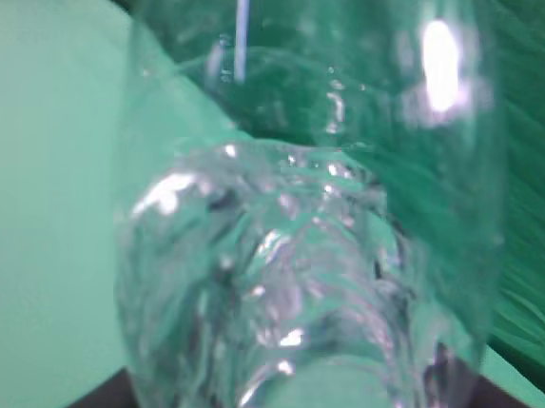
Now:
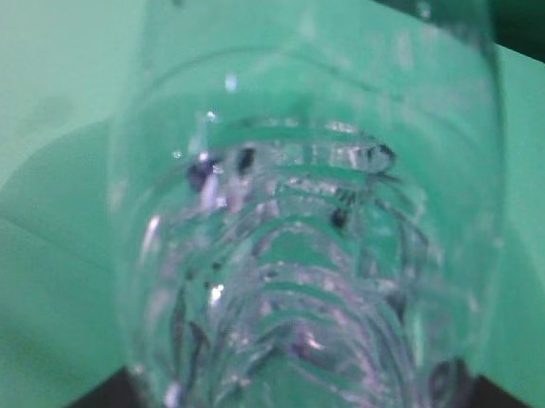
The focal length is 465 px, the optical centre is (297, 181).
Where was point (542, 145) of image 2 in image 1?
out of view
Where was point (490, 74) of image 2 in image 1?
out of view
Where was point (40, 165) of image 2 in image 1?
out of view
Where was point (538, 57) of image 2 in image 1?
out of view
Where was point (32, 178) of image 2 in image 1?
out of view
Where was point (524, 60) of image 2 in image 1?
out of view
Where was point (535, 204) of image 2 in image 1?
out of view
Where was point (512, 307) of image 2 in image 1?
out of view
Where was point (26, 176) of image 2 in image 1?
out of view
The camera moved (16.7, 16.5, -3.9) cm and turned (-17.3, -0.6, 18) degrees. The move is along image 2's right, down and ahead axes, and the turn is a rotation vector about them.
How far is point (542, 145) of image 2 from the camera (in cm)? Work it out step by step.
In image 1: out of view, so can't triangulate
Estimated depth ≈ 37.7 cm
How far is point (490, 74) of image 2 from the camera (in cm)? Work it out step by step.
In image 1: out of view, so can't triangulate
Estimated depth ≈ 41.4 cm
